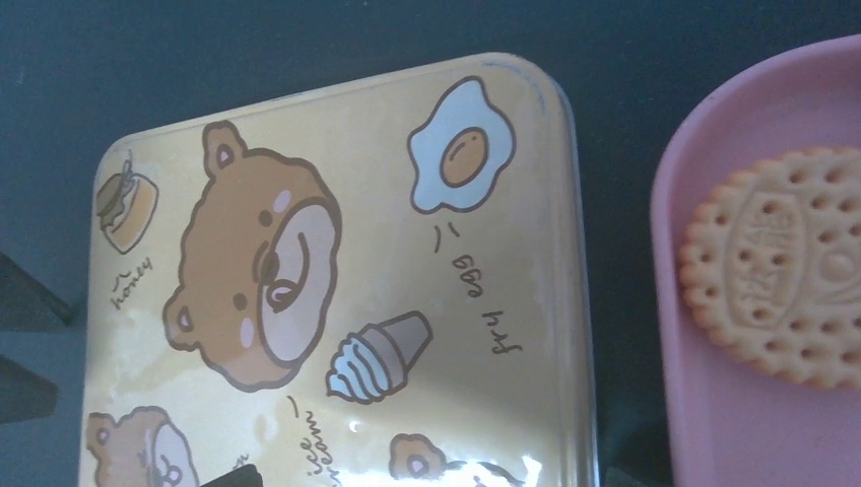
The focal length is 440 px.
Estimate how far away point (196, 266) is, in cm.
15.9
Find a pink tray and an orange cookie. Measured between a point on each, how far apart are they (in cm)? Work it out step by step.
Pink tray: at (764, 431), depth ~ 9.2 cm
Orange cookie: at (770, 274), depth ~ 8.7 cm
Offset in the image plane ~ 3.4 cm
Depth offset = 9.2 - 8.7 = 0.5 cm
Distance = sqrt(offset in the image plane**2 + depth offset**2) = sqrt(3.4**2 + 0.5**2) = 3.4 cm
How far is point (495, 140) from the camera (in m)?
0.120
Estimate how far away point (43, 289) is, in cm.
17.8
